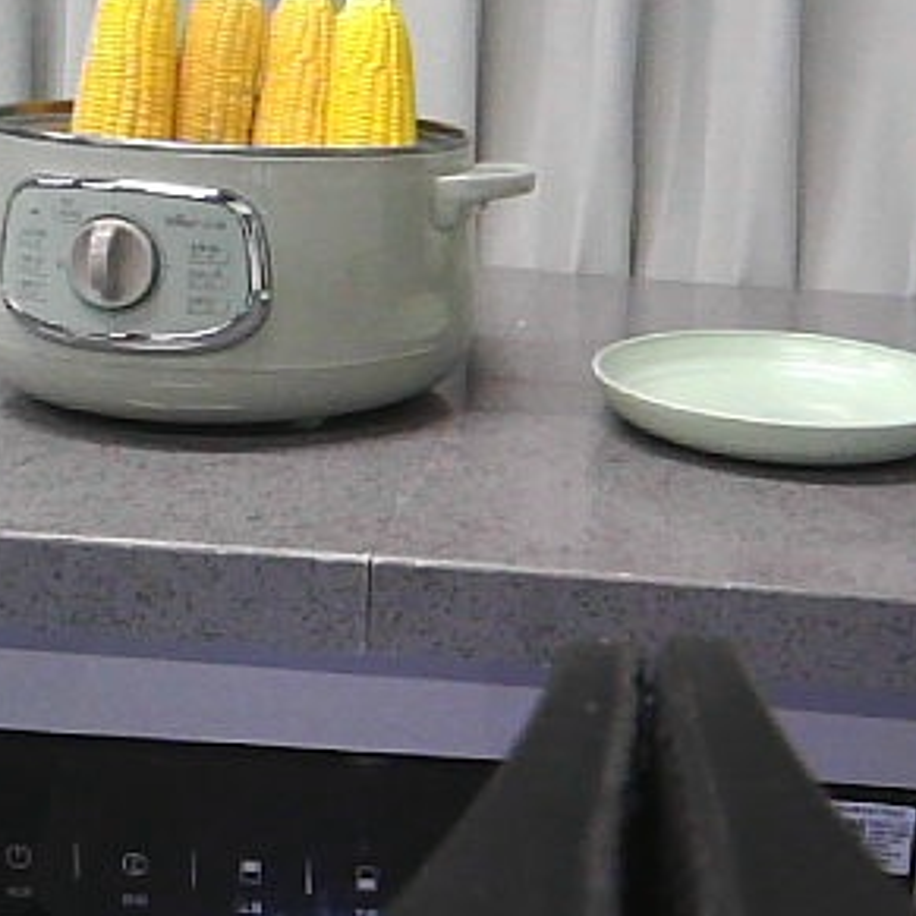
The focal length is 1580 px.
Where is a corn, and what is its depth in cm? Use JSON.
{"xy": [133, 39], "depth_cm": 80.3}
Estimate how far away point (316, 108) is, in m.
0.834
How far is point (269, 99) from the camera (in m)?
0.843
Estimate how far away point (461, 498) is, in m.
0.668
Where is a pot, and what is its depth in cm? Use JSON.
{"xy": [155, 281], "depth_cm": 67.6}
